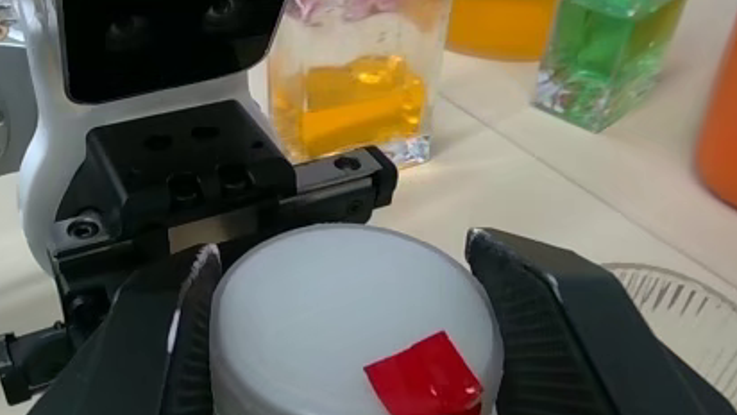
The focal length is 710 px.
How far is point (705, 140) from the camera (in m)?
0.412
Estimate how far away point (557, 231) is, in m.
0.398
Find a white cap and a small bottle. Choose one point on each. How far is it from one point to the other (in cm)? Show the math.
White cap: at (326, 301), depth ≈ 8.6 cm
Small bottle: at (618, 16), depth ≈ 43.7 cm
Offset in the image plane ≈ 24.4 cm
Depth offset = 43.7 - 8.6 = 35.1 cm
Straight-line distance = √(offset in the image plane² + depth offset²) = √(24.4² + 35.1²) = 42.7 cm
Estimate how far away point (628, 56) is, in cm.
45.3
